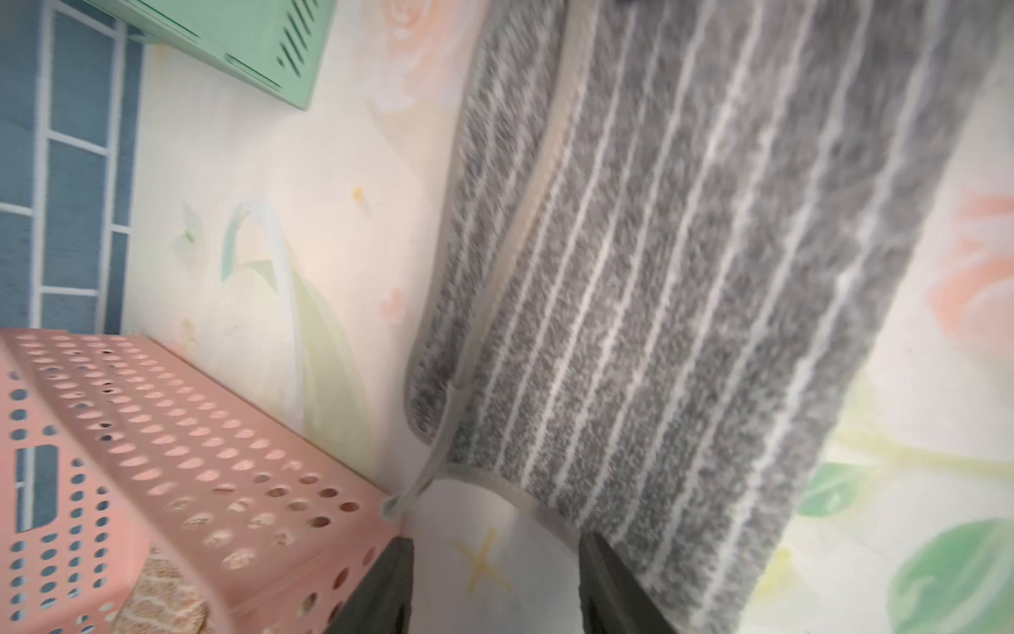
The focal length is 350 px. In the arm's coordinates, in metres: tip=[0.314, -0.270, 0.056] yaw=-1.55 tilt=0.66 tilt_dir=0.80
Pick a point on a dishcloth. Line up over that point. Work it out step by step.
Dishcloth: pixel (685, 274)
Going straight down, the gripper lands at: (556, 469)
Offset right in the image ≈ 0.043 m
Offset up in the image ≈ 0.066 m
Image right, in the arm's axes = (cos(yaw), sin(yaw)) = (cos(-1.55), sin(-1.55)) = (0.021, -1.000)
Image up, in the arm's axes = (-sin(yaw), cos(yaw)) = (1.000, 0.021)
Move = offset right · image right + offset up · image up = 0.043 · (0.021, -1.000) + 0.066 · (1.000, 0.021) = (0.067, -0.042) m
New position = tip + move = (0.314, -0.270) + (0.067, -0.042) = (0.381, -0.312) m
Distance to move = √(0.067² + (-0.042)²) = 0.079 m
Lined up before moving (within 0.02 m)? 0.079 ≥ 0.02, so no
